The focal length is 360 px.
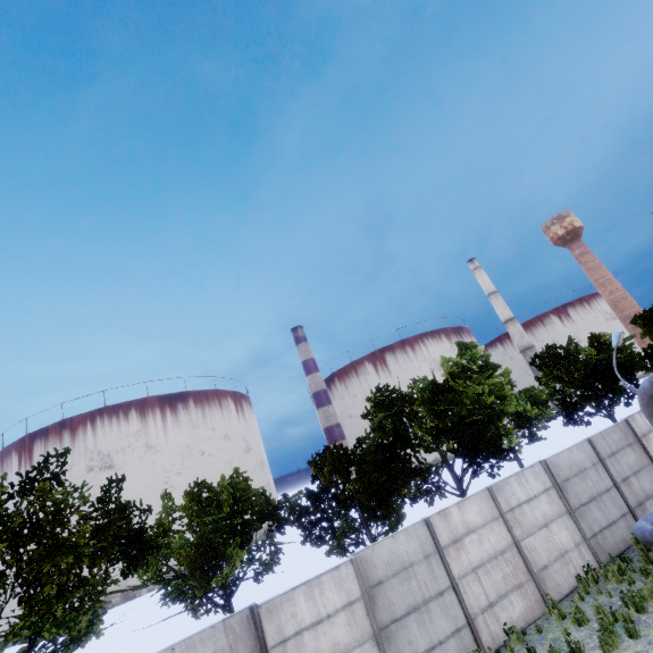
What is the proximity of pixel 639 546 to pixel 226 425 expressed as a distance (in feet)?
238

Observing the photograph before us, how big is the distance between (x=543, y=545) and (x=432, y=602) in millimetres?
4835

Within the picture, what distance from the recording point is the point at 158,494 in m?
62.3

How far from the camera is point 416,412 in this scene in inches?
685

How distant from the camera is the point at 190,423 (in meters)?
71.0

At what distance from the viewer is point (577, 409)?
84.4 ft

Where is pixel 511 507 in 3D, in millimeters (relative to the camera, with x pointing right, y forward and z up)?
(6513, 13347, -6447)

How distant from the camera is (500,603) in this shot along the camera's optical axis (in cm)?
1166

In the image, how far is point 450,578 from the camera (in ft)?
37.7

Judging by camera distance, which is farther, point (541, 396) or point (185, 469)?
point (185, 469)

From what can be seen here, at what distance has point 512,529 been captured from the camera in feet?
42.3

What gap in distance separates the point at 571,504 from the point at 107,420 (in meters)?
71.3

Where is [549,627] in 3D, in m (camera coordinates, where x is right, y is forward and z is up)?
(6.51, 11.24, -8.90)

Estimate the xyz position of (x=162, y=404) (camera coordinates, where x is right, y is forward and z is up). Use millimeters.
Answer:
(-31883, 69778, -15510)

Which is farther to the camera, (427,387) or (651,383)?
(427,387)

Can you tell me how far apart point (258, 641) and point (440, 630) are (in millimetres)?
5206

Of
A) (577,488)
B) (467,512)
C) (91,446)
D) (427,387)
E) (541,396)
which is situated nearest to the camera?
(467,512)

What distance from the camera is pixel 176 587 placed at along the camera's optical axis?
46.8 ft

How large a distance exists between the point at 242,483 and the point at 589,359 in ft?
78.0

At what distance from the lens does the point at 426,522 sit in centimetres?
1207

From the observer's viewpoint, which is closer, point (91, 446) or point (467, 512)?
point (467, 512)

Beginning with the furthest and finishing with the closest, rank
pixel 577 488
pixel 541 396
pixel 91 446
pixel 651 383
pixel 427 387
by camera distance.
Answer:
pixel 91 446
pixel 541 396
pixel 427 387
pixel 577 488
pixel 651 383

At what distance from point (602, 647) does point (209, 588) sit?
1179cm
